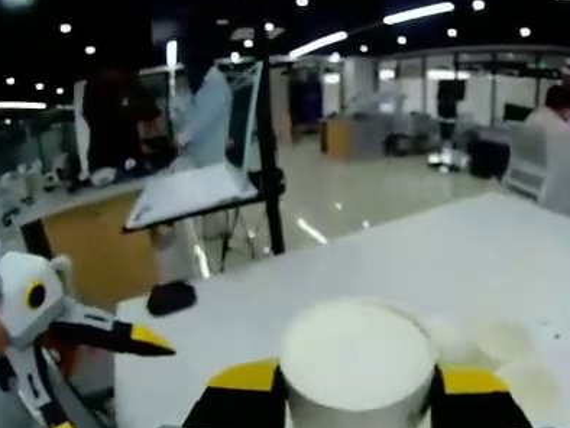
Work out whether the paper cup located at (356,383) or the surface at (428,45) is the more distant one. The surface at (428,45).
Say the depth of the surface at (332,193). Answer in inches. 143.0 in.
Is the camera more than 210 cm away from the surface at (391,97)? Yes.
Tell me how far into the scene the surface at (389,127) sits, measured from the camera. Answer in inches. 188.7 in.
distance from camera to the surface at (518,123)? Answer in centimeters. 163.0 cm.
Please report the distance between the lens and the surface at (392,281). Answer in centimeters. 51.7 cm.
